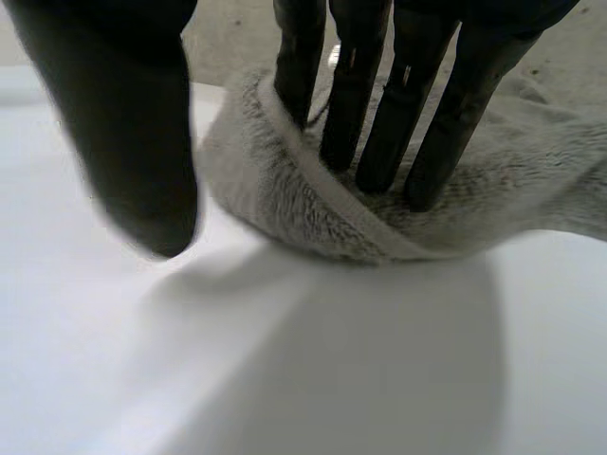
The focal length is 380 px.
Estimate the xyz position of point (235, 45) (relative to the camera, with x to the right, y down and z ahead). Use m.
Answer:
(-0.103, -0.285, 0.594)

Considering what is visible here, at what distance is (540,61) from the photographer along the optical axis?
1.365ft

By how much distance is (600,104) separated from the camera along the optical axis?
0.404 m

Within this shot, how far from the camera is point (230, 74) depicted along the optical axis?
24.23 inches

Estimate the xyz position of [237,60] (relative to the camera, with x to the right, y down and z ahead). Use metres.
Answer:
(-0.101, -0.266, 0.601)

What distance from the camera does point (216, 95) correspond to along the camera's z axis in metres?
0.556

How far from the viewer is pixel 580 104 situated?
1.352 feet

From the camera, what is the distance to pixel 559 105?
422mm

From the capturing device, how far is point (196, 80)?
2.141 feet

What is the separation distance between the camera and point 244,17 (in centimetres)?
57.0

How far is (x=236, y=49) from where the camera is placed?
0.596 meters
